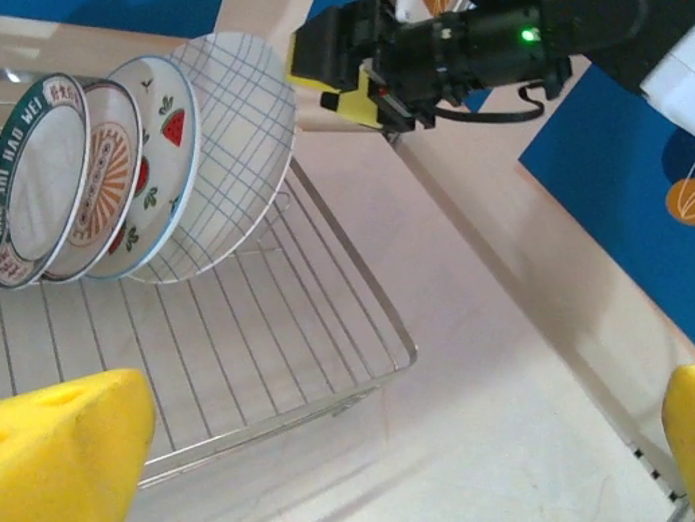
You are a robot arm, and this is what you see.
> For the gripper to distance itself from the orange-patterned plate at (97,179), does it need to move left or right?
right
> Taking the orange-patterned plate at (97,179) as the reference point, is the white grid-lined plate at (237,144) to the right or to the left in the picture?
right
